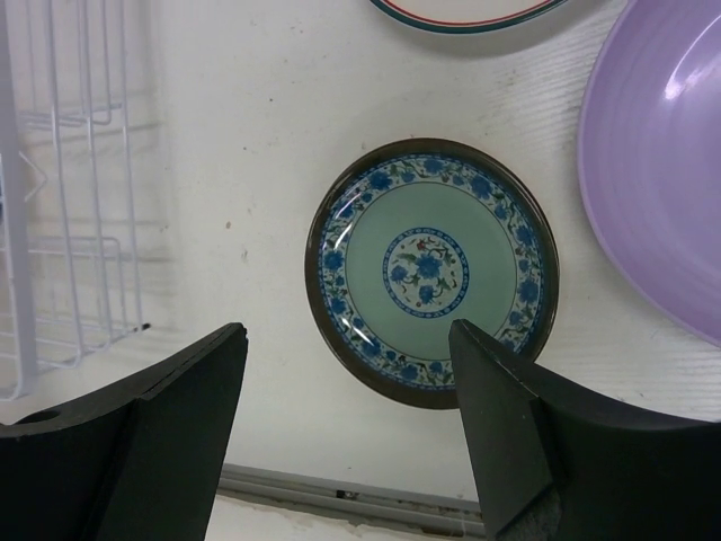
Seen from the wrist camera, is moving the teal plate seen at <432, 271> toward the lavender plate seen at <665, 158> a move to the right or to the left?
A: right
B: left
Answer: A: right
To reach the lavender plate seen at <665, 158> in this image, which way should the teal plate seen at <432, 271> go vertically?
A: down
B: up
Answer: B: up
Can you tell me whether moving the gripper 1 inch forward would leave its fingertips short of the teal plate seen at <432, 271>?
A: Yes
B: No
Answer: A: Yes
